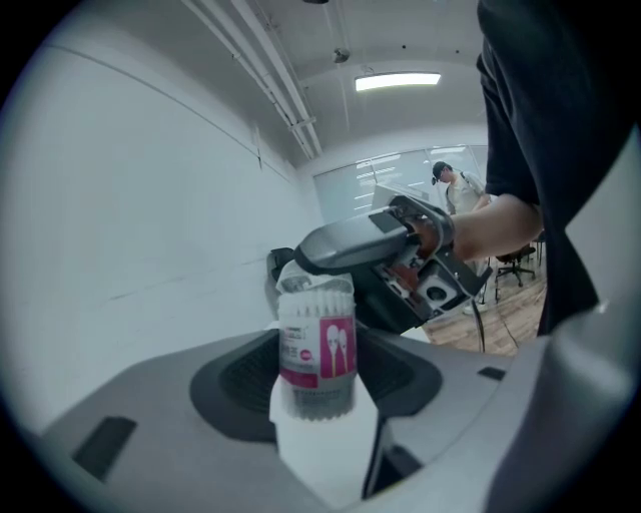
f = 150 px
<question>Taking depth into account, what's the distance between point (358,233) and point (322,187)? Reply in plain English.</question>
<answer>Looks like 2.8 m.</answer>
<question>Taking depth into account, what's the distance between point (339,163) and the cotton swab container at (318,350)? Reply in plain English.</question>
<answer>Looks like 3.0 m.</answer>
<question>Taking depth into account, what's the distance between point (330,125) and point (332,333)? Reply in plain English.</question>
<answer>Looks like 3.5 m.</answer>
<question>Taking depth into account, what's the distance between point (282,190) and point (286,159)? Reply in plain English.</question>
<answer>Looks like 0.9 m.</answer>
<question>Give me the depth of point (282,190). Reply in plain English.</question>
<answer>1.8 m, roughly.</answer>
